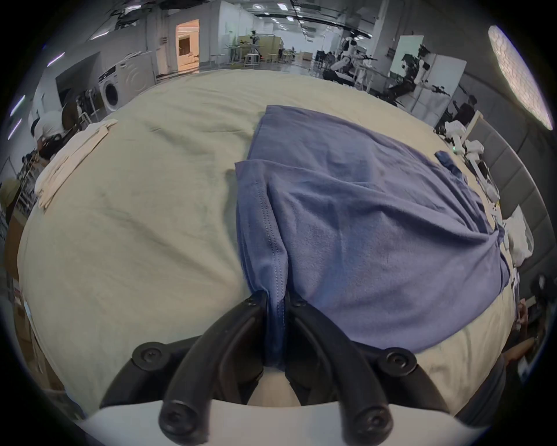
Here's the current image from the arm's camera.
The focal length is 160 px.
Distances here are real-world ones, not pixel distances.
point column 136, row 230 distance from point column 409, row 233: 283 mm
depth order point column 180, row 113 vs point column 239, row 306 - farther: Point column 180, row 113
straight-line distance point column 180, row 113 to point column 239, row 306: 323 mm
point column 285, row 155 depth: 201 mm
